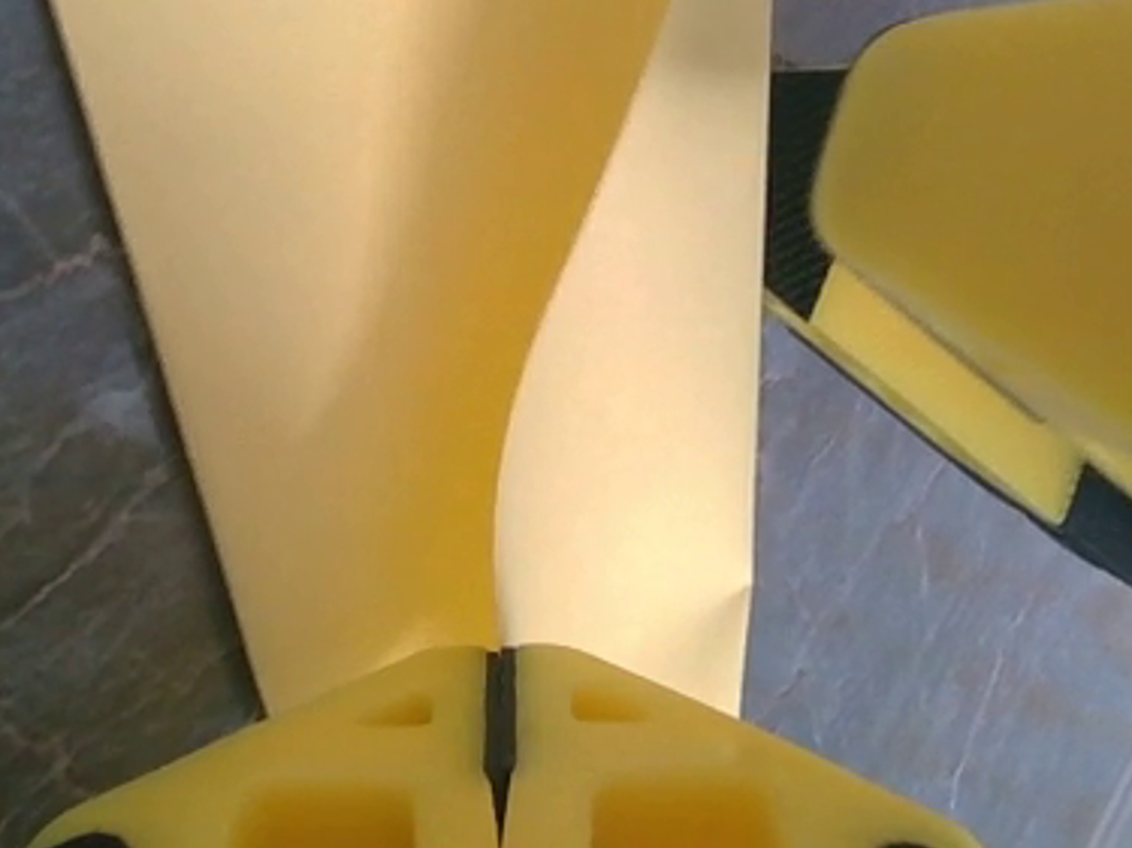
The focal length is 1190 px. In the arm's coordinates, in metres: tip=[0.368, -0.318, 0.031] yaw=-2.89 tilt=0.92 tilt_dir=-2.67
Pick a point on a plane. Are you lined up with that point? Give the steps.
Plane: pixel (406, 143)
Spot straight below the gripper: (372, 646)
Error right in the picture ≈ 0.006 m
Error up in the picture ≈ 0.043 m
Picture right, in the arm's axes = (cos(yaw), sin(yaw)) = (cos(-2.89), sin(-2.89)) = (-0.969, -0.249)
Picture up, in the arm's axes = (-sin(yaw), cos(yaw)) = (0.249, -0.969)
Move = error right × picture right + error up × picture up = 0.006 × (-0.969, -0.249) + 0.043 × (0.249, -0.969) = (0.005, -0.043) m
New position = tip + move = (0.368, -0.318) + (0.005, -0.043) = (0.373, -0.361) m
Length of the move = √(0.005² + (-0.043)²) = 0.043 m
Lined up (within 0.02 m)? 0.043 ≥ 0.02, so no
